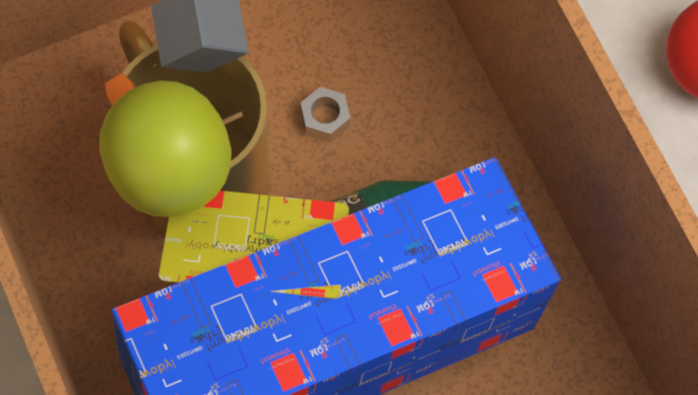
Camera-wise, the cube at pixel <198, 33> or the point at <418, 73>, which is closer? the cube at pixel <198, 33>
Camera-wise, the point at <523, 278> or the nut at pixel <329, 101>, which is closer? the point at <523, 278>
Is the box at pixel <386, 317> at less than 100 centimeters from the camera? yes
